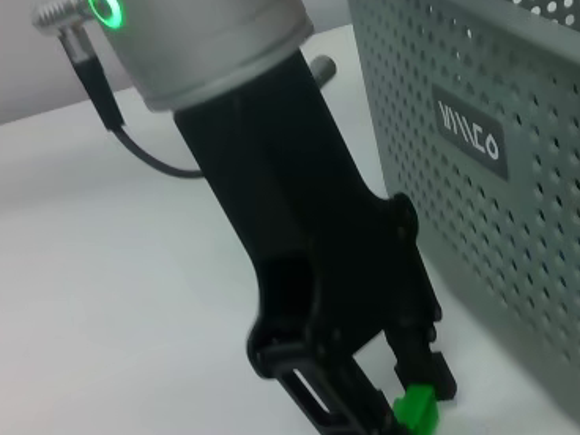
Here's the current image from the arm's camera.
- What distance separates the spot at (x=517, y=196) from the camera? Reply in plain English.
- 12.2 inches, roughly.
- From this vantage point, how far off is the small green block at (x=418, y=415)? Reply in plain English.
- Depth: 13.5 inches.
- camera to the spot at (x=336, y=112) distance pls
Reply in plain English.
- The camera is 23.9 inches from the spot at (x=336, y=112).
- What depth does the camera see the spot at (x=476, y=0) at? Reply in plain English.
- Depth: 11.2 inches.
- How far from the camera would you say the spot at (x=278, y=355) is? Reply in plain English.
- 11.4 inches from the camera.
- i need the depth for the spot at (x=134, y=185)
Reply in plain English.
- Depth: 22.8 inches.
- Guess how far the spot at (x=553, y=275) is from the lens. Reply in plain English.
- 12.0 inches, roughly.
